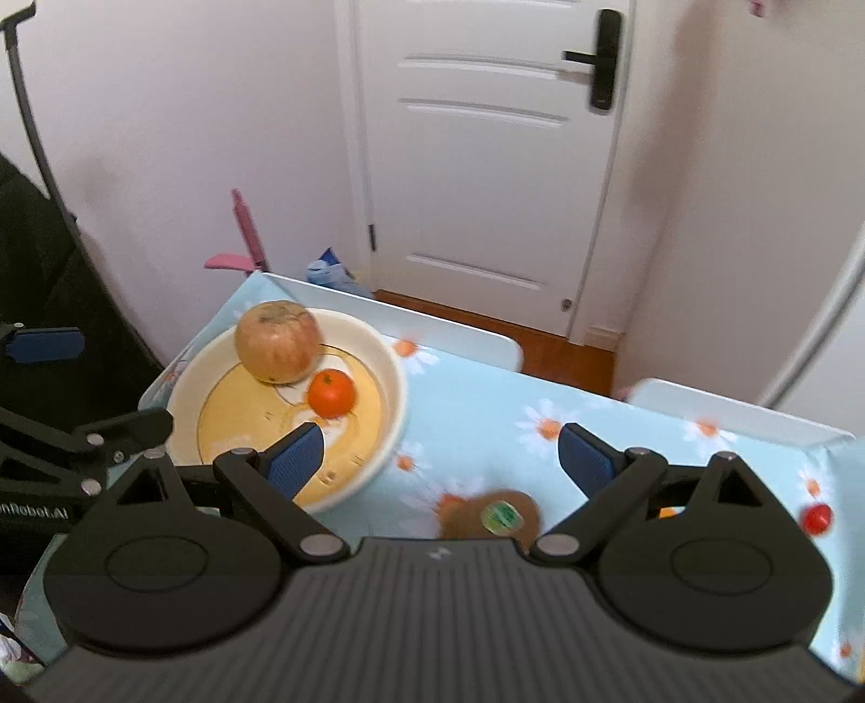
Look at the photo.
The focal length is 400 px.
Does the orange at x=331, y=393 fit in 4 in of space side to side?
Answer:
Yep
Which is the far one, the bowl at x=346, y=333 or the orange at x=331, y=393?
Answer:
The bowl
